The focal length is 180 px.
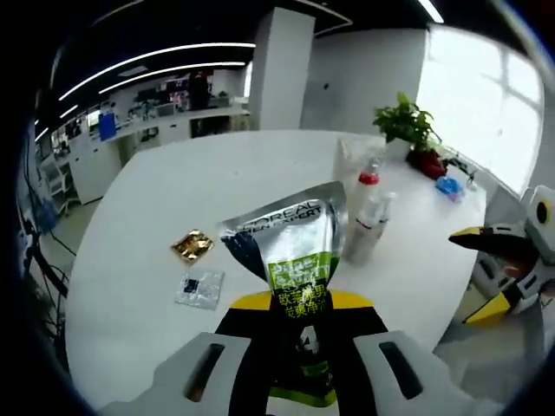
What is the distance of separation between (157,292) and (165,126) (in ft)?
7.178

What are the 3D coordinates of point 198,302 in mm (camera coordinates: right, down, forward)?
(-131, 119, 200)

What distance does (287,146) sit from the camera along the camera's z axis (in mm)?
788

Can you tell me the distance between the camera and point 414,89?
1537 mm

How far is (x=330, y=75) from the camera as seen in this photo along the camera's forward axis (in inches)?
96.29

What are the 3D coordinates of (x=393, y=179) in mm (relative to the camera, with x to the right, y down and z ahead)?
(374, -129, 624)

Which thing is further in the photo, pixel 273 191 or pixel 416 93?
pixel 416 93

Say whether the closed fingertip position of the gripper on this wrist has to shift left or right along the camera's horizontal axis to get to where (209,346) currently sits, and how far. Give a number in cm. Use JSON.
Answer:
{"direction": "left", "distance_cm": 3.0}

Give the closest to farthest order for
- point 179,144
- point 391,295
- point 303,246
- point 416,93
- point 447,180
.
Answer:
point 303,246 < point 391,295 < point 447,180 < point 179,144 < point 416,93

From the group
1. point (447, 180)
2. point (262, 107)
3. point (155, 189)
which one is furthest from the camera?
point (262, 107)

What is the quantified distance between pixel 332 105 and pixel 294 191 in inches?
113.63

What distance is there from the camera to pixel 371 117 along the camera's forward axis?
86.87 inches

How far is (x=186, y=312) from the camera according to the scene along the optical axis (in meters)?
0.183

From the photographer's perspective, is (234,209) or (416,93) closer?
(234,209)

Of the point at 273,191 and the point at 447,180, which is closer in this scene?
the point at 273,191

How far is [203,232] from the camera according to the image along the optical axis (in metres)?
0.306

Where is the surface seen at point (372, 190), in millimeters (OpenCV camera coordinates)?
(117, -36, 261)

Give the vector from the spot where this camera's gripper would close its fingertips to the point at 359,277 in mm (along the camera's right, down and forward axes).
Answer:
(103, 51, 141)

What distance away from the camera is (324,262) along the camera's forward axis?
0.102m

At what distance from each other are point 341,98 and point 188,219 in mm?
3005

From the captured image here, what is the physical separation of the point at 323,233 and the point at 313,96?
11.652 feet

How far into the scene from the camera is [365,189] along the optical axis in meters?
0.260

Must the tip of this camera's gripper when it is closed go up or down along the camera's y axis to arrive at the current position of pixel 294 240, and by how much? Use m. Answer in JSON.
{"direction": "up", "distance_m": 0.035}

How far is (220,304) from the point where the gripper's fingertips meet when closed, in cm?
14.2

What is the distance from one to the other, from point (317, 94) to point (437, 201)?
310.7cm

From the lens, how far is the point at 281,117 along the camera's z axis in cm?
253.7

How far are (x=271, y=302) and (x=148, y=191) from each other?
517 mm
